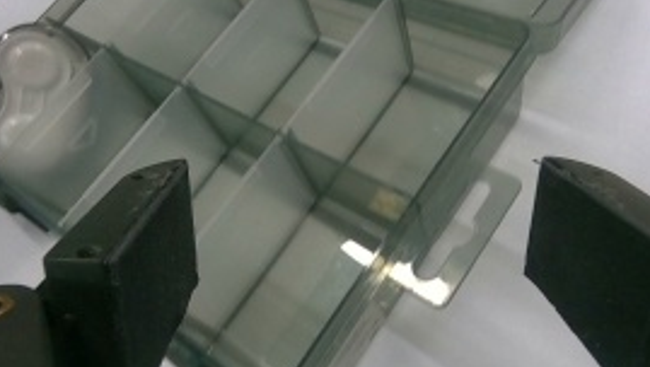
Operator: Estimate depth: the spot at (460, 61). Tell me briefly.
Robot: 0.191 metres or so.
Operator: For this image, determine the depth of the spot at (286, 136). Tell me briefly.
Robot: 0.164 metres or so.
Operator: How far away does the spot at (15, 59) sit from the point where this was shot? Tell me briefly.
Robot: Maybe 0.217 metres.
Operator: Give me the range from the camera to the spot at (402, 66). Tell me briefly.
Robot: The spot at (402, 66) sits about 0.205 metres away.
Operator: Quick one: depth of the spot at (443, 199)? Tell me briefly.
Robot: About 0.142 metres.
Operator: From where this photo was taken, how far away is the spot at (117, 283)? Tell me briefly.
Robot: About 0.070 metres from the camera.
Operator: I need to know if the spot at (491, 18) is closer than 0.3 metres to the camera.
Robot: Yep.
